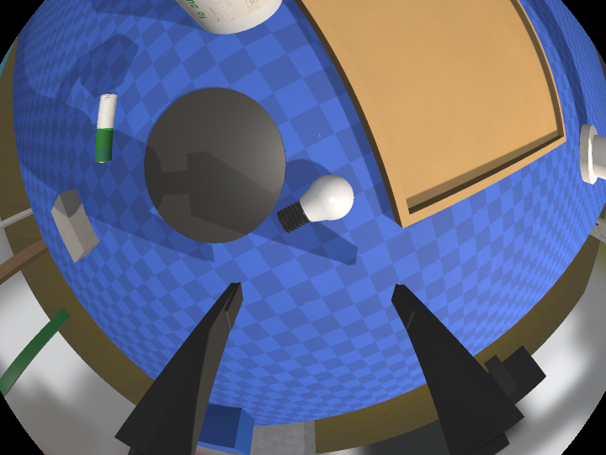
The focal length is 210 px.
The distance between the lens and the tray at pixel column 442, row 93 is 97mm.
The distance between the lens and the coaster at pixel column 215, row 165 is 113mm.
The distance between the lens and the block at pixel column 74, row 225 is 110mm.
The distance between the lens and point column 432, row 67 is 91mm.
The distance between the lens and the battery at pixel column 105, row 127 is 93mm.
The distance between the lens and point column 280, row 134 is 112mm.
